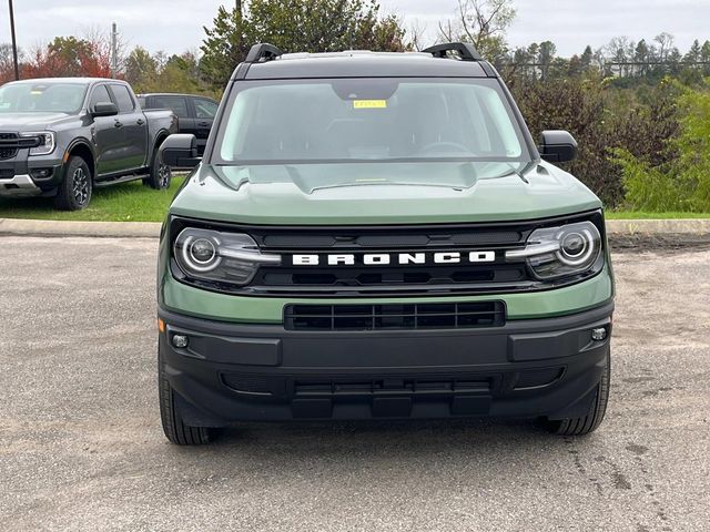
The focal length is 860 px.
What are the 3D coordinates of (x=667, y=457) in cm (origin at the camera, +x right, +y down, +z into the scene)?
(133, 81, 366)

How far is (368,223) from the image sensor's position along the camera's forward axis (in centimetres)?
314

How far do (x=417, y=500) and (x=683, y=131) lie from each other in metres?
12.5

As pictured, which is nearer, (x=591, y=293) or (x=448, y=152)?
(x=591, y=293)

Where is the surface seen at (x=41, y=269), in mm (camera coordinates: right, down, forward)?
(-2896, 36, 7949)

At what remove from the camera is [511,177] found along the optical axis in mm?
3688

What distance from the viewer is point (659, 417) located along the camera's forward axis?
4133mm

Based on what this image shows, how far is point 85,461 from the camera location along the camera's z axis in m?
3.70

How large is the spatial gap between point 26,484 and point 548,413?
6.95 feet

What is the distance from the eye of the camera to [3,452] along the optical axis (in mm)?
3805

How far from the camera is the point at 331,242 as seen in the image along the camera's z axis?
10.3 ft

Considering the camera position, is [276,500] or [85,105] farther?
[85,105]

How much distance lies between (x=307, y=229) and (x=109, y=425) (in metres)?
1.66

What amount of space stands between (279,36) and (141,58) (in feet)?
151

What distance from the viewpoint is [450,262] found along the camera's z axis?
3.15 m

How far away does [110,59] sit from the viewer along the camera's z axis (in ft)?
175

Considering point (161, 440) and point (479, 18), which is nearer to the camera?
point (161, 440)

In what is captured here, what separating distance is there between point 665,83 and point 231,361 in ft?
57.1

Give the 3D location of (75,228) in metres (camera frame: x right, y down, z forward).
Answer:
(-3.26, -0.43, 10.04)

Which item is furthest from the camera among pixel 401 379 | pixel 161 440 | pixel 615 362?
pixel 615 362

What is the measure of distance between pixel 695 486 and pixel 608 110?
16387 millimetres

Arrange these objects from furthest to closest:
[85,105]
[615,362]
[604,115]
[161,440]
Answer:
[604,115]
[85,105]
[615,362]
[161,440]

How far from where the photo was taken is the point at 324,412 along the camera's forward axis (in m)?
3.26
